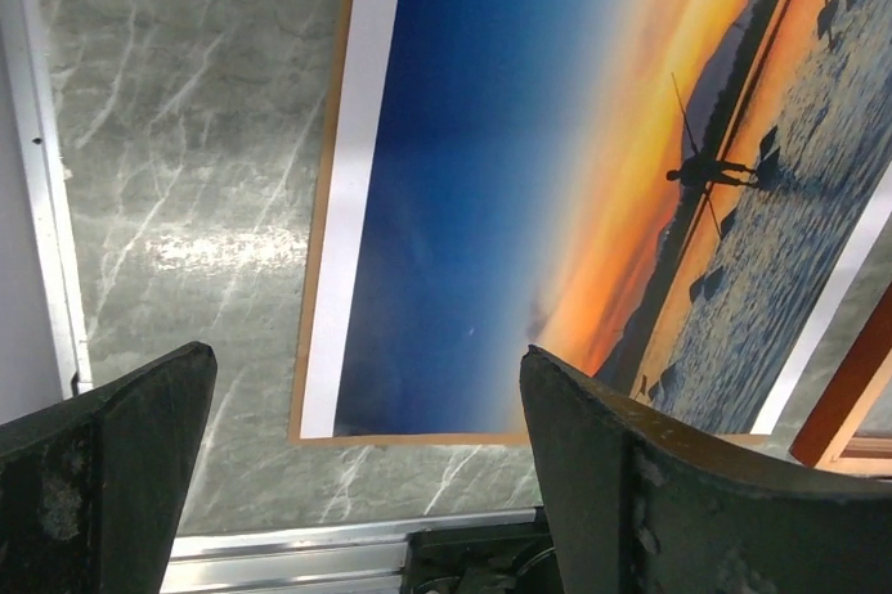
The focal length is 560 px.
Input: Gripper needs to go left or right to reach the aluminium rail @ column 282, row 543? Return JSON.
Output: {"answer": "left"}
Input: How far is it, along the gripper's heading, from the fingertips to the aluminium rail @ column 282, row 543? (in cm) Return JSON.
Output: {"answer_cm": 0.7}
